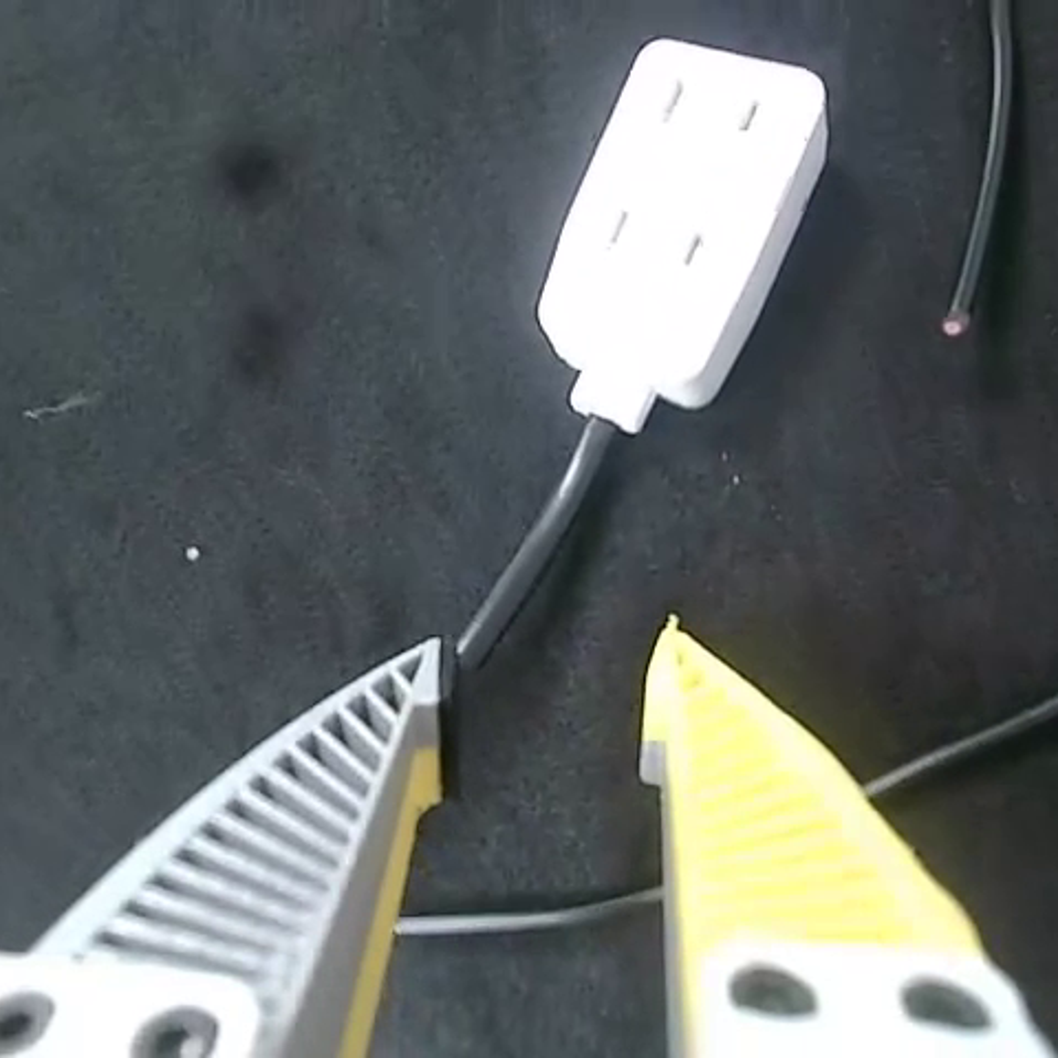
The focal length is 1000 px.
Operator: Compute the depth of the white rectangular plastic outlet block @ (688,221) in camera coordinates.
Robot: 0.150m
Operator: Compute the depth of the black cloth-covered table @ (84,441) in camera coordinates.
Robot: 0.198m
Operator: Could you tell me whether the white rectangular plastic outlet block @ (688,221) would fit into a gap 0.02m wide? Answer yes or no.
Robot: no
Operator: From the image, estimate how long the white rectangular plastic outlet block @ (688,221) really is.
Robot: 0.058m
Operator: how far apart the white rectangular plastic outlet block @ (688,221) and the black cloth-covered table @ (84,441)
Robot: 0.123m
